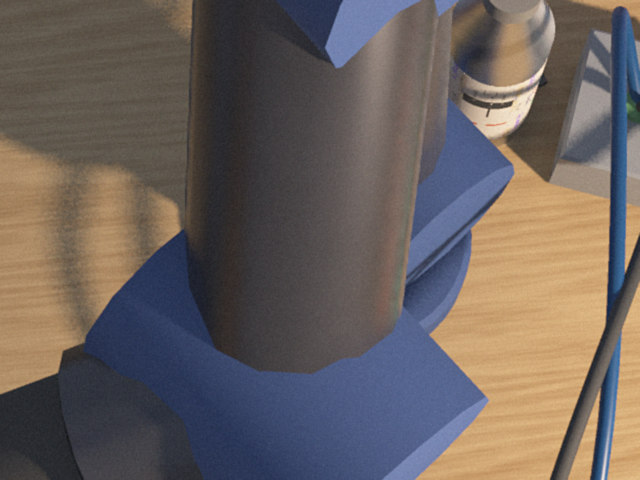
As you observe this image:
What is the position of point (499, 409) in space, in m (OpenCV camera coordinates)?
(0.101, 0.095, 0.966)

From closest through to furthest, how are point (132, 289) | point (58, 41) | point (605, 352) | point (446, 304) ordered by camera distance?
point (132, 289) → point (605, 352) → point (446, 304) → point (58, 41)

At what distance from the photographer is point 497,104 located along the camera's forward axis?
0.943 metres

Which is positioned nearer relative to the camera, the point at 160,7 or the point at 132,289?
the point at 132,289

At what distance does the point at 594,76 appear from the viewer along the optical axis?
976mm

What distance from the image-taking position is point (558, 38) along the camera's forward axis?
3.391 ft

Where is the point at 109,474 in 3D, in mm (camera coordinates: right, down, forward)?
(-71, 79, 581)

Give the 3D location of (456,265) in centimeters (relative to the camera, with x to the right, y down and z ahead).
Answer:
(7.6, 1.4, 95.4)

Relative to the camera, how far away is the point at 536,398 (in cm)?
96.9

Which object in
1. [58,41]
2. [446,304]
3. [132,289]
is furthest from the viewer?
[58,41]

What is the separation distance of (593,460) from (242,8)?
14.00 inches

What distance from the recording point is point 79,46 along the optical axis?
3.370 ft

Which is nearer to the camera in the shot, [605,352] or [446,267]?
[605,352]

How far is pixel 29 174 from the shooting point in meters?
1.003

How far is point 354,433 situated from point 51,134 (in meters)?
0.501

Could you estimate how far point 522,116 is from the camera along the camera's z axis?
3.230ft

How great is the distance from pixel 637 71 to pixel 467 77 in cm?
10.4

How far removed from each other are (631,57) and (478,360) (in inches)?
7.45

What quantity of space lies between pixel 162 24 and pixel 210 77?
522 mm

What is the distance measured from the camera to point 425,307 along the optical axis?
0.947m

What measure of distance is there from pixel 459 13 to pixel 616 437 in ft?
0.832

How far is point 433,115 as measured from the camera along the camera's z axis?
70.1 cm

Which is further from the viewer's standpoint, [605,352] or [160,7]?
[160,7]
